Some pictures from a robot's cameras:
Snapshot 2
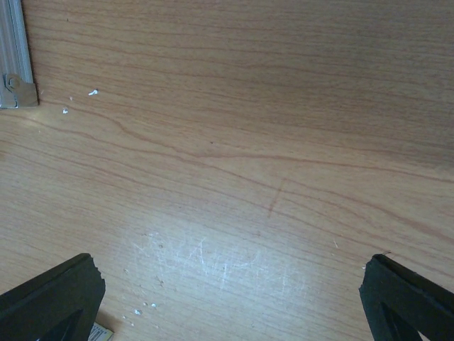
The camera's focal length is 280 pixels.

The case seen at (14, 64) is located seven inches from the end effector's fingertips.
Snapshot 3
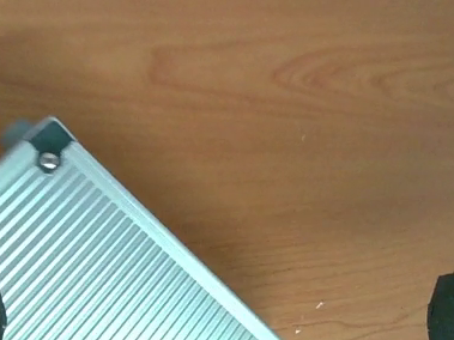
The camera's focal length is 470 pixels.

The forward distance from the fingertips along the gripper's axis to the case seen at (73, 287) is three inches.
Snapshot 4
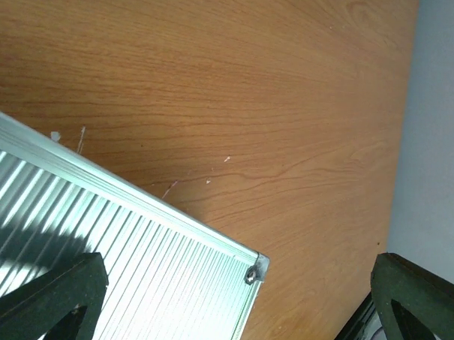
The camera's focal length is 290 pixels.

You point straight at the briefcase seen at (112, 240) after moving two inches left and zero inches up.
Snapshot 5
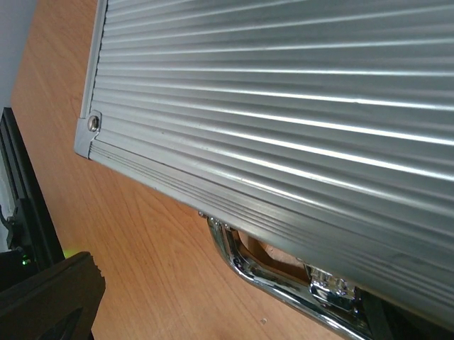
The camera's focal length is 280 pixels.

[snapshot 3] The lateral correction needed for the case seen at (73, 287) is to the left.
